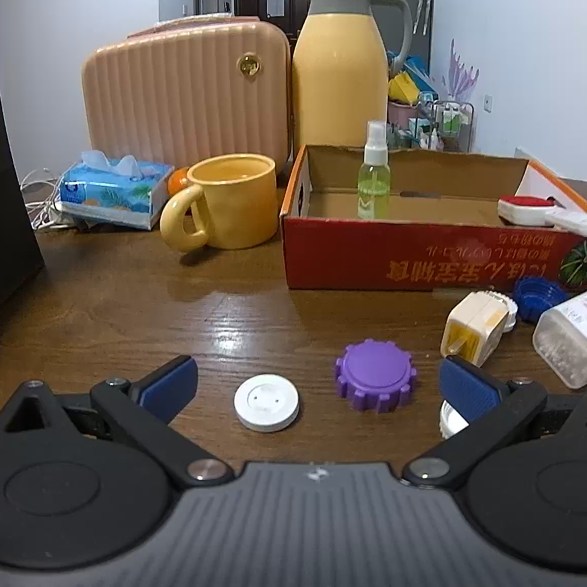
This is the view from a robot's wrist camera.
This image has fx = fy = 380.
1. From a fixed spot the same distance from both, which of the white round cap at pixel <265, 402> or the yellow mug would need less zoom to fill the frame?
The yellow mug.
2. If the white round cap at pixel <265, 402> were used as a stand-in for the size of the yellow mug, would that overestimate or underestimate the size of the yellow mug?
Underestimate.
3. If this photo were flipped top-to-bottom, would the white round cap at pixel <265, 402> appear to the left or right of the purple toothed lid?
Left.
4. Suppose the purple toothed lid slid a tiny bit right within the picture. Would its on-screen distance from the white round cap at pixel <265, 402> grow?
Yes.
